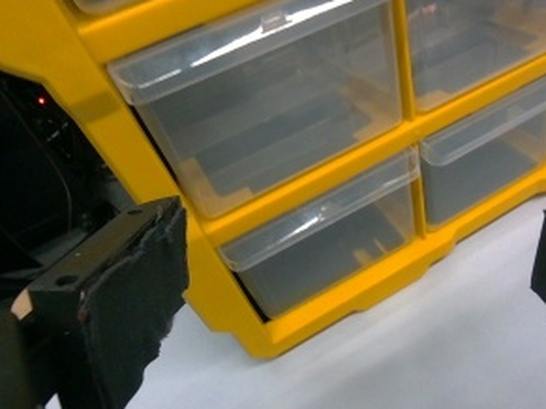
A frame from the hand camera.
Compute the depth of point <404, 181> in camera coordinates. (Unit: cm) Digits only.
21.4
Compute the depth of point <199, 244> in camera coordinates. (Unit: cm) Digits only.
18.9
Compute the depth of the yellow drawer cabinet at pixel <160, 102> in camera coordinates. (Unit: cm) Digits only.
15.6
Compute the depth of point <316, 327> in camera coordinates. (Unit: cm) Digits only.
25.9
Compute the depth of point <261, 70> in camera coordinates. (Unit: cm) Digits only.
16.4
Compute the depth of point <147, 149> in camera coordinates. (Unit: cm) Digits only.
16.1
